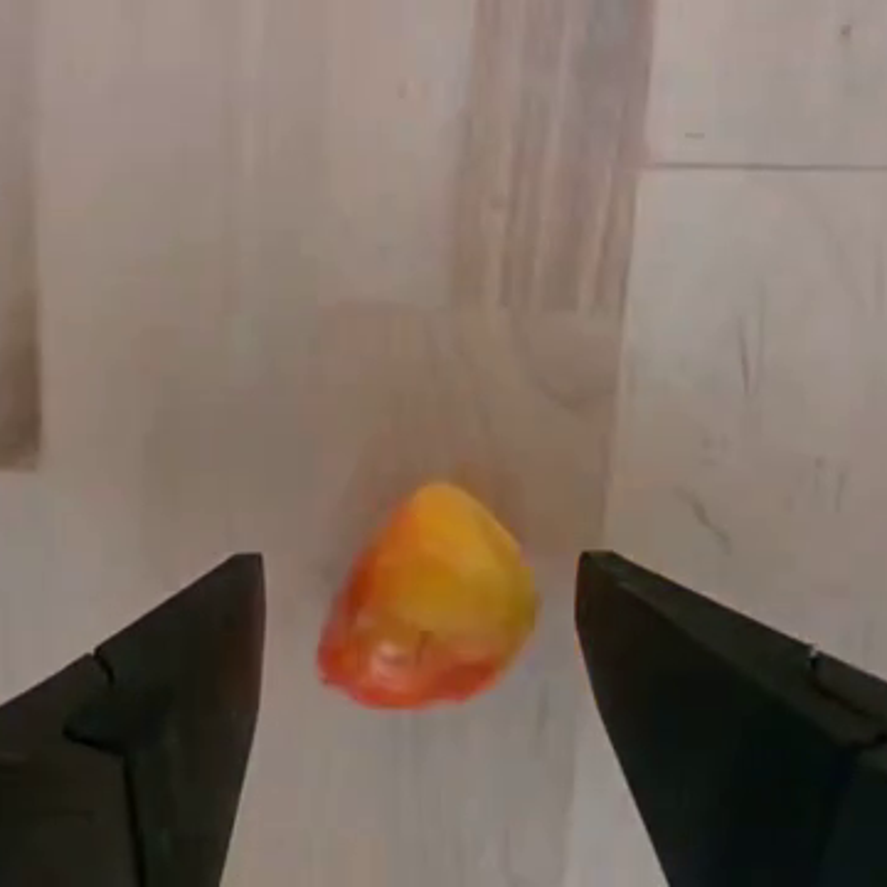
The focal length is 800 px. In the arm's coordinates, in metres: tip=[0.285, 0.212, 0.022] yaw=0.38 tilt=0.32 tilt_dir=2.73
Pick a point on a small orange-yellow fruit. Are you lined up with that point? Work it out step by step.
Small orange-yellow fruit: at (429, 599)
Spot straight below the gripper: (419, 583)
Error right in the picture ≈ 0.002 m
Error up in the picture ≈ -0.001 m
Picture right, in the arm's axes = (cos(yaw), sin(yaw)) = (cos(0.38), sin(0.38)) = (0.929, 0.371)
Picture up, in the arm's axes = (-sin(yaw), cos(yaw)) = (-0.371, 0.929)
Move = error right × picture right + error up × picture up = 0.002 × (0.929, 0.371) + (-0.001) × (-0.371, 0.929) = (0.002, 0.000) m
Goal = tip + move = (0.285, 0.212) + (0.002, 0.000) = (0.287, 0.212) m
Length of the move = √(0.002² + 0.000²) = 0.002 m
Lined up (within 0.02 m)? 0.002 < 0.02, so yes
